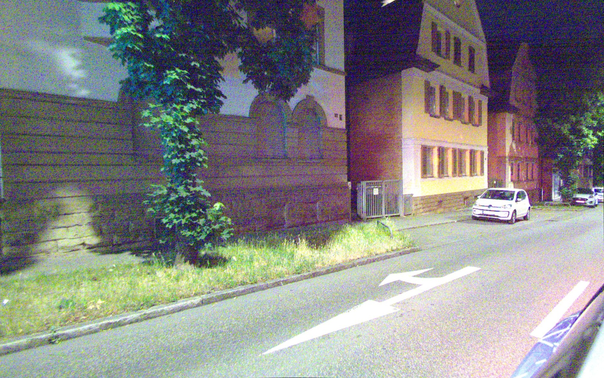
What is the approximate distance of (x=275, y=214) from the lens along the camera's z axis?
946 cm

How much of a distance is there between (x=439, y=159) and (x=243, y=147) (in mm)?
11483

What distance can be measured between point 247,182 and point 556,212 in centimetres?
1939

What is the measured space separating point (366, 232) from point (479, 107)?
1622 centimetres

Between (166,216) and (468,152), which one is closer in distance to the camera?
(166,216)

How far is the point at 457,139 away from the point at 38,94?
18038 mm

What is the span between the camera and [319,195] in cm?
1049

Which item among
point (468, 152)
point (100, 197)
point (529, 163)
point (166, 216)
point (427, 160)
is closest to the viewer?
point (166, 216)

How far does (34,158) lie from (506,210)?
1559cm

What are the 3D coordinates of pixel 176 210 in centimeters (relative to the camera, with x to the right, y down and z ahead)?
(-191, 39, 493)

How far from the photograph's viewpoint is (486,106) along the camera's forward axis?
795 inches

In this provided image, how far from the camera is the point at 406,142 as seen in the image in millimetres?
14935

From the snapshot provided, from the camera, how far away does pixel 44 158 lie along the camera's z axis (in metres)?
5.90

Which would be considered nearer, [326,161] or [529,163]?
[326,161]

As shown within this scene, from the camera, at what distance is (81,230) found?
246 inches

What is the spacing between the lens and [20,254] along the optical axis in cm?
564

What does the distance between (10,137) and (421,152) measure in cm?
1448

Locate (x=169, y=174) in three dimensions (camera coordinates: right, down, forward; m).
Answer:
(-1.96, -0.16, 4.78)

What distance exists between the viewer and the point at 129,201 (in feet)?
22.2

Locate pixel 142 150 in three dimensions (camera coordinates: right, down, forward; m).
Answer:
(-3.57, -0.76, 7.18)

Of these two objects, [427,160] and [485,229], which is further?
[427,160]

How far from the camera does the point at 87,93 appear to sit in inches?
251

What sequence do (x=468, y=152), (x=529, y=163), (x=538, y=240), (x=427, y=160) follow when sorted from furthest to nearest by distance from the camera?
(x=529, y=163) → (x=468, y=152) → (x=427, y=160) → (x=538, y=240)
